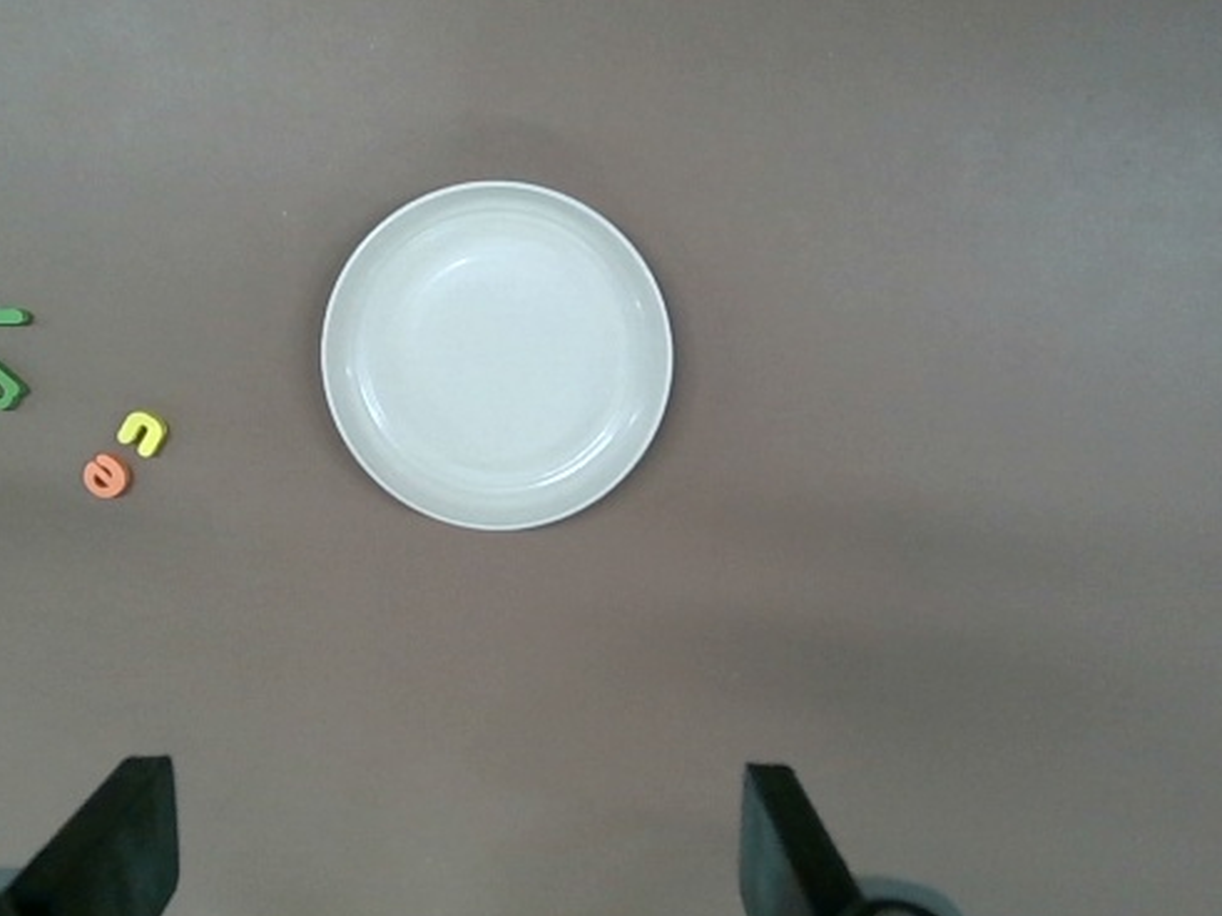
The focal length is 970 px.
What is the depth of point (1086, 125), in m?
0.54
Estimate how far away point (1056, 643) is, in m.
0.60
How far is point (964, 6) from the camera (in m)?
0.53
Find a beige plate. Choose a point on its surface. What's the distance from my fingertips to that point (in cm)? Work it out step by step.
Where the fingertips would meet: pixel (467, 785), depth ≈ 16.4 cm
Beige plate: pixel (499, 352), depth ≈ 56.6 cm
Forward = object depth - fingertip depth = 56.6 - 16.4 = 40.2 cm
Right of the fingertips ≈ -0.8 cm
Down from the fingertips ≈ -10.8 cm
Distance = √(forward² + right² + down²) = √(40.2² + (-0.8)² + (-10.8)²) = 41.6 cm
